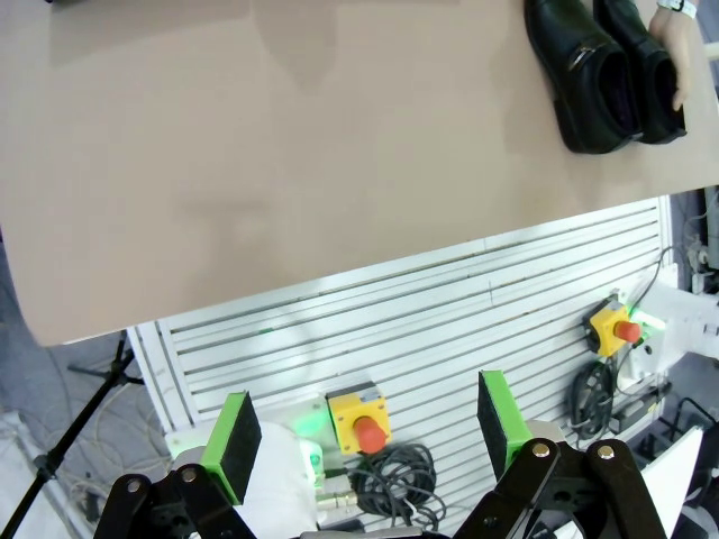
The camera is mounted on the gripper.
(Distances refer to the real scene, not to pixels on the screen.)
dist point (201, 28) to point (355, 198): 23.6 centimeters.
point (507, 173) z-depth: 44.5 centimeters.
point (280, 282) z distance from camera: 39.3 centimeters.
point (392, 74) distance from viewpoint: 39.0 centimeters.
